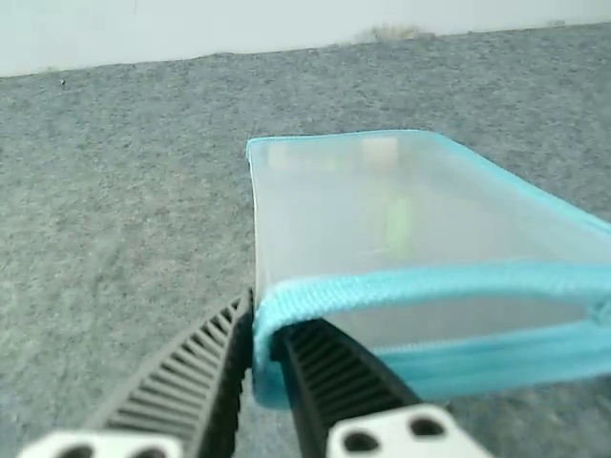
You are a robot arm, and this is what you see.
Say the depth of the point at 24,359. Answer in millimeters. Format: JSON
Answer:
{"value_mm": 226}
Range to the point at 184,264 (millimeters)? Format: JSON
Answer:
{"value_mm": 256}
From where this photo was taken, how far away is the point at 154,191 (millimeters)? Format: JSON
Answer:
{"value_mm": 301}
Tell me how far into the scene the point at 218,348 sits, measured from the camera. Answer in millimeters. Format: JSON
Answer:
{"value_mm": 100}
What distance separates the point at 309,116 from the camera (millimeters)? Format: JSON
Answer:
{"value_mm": 340}
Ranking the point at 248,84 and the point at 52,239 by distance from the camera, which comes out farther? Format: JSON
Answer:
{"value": "point at 248,84"}
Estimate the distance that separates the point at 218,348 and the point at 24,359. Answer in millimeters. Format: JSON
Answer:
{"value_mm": 183}
